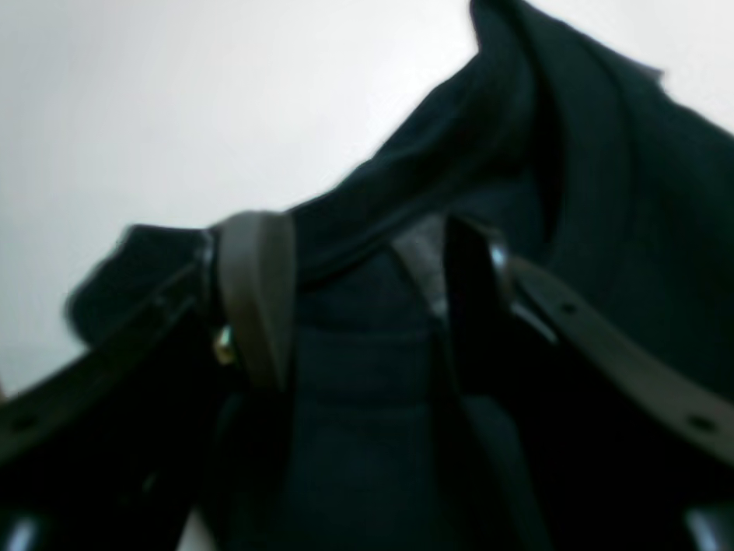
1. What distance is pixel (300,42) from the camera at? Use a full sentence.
As far as I can tell, pixel (300,42) is 21.5 cm from the camera.
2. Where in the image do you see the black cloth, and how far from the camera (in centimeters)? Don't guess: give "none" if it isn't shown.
(647,188), 13.4 cm
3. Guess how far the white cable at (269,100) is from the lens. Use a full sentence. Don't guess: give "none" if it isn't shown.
none
